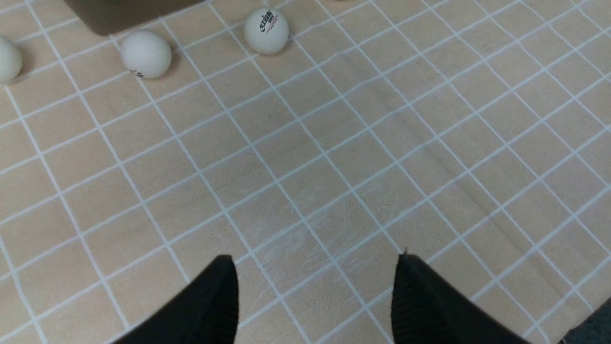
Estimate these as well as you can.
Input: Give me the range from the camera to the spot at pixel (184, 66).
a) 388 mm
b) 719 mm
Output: a
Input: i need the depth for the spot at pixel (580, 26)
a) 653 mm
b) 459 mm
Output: b
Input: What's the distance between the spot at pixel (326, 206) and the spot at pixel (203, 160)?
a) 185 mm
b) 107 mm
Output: b
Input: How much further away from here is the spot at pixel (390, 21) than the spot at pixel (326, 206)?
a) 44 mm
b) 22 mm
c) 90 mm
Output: c
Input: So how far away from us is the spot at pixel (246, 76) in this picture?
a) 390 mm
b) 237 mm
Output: a
